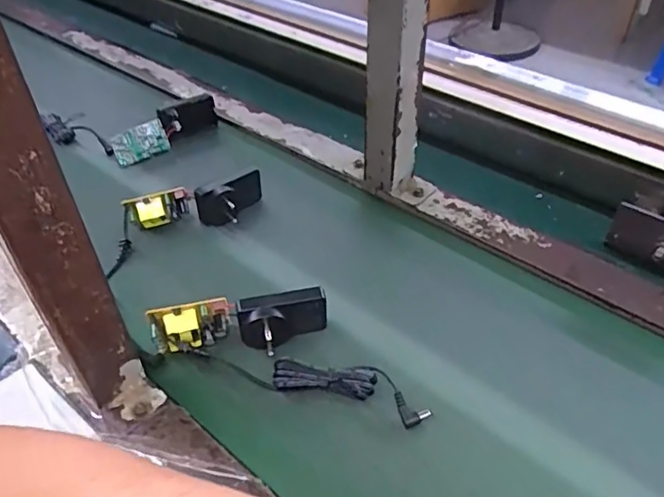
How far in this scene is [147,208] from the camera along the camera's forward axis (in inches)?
22.27

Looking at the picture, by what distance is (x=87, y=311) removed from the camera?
0.36 m

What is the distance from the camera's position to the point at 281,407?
42.6cm

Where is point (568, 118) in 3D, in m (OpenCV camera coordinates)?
(0.252, -0.138, 0.605)

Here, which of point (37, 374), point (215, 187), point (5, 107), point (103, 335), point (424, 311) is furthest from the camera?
point (215, 187)

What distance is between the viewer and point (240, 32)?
0.85m

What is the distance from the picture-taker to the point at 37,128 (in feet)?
0.94

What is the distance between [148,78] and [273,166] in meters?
0.36

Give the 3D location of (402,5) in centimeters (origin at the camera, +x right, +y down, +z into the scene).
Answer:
(5.8, -20.1, 46.9)

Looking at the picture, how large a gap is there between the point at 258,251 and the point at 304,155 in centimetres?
17.2

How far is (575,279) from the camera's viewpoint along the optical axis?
0.51 m

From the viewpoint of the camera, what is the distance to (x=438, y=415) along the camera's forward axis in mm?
410

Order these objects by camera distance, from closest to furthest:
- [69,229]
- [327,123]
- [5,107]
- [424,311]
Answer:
1. [5,107]
2. [69,229]
3. [424,311]
4. [327,123]

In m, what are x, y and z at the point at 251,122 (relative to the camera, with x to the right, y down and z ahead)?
(-0.106, -0.164, 0.742)

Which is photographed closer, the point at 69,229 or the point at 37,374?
the point at 69,229

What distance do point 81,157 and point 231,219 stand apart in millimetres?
245

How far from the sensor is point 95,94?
92.0cm

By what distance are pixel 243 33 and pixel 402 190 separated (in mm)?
411

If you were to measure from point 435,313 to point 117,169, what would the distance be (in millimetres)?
422

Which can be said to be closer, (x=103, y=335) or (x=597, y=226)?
(x=103, y=335)

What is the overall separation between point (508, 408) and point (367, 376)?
0.11 m

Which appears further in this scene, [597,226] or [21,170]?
[597,226]

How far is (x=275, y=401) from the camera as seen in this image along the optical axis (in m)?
0.43
